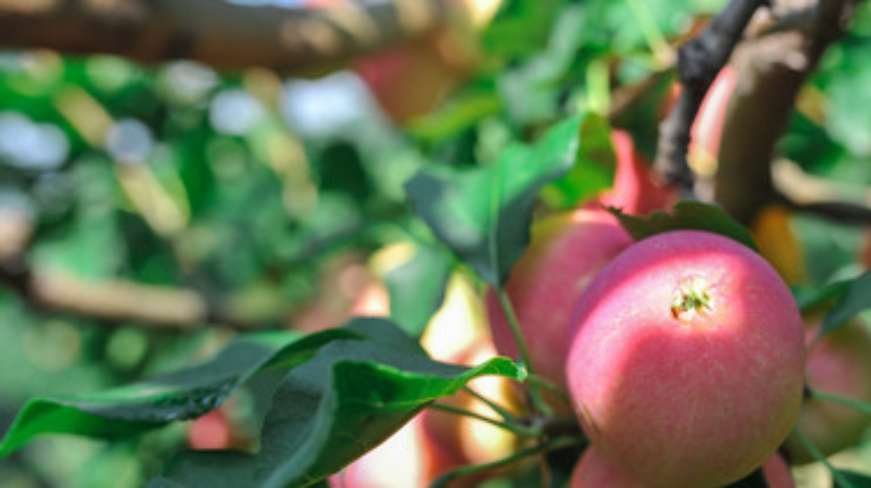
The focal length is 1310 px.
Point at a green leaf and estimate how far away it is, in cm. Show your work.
Pixel: (507, 194)
Edges: (440, 238), (607, 128)
Apparent size = sqrt((607 - 440)**2 + (238 - 128)**2) = 200 px
Physical size ~ 4.6 cm
Depth = focal length * physical size / apparent size = 1310 * 4.6 / 200 = 30.1 cm
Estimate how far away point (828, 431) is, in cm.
29.4
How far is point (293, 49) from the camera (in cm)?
46.7
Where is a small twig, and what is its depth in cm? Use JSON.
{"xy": [841, 212], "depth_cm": 40.1}
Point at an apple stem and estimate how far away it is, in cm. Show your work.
Pixel: (523, 354)
Edges: (500, 289), (544, 417)
Apparent size = sqrt((544 - 500)**2 + (417 - 289)**2) = 135 px
Physical size ~ 3.0 cm
Depth = focal length * physical size / apparent size = 1310 * 3.0 / 135 = 29.1 cm
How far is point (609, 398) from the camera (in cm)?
25.3
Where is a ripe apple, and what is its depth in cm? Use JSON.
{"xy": [686, 361], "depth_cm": 25.0}
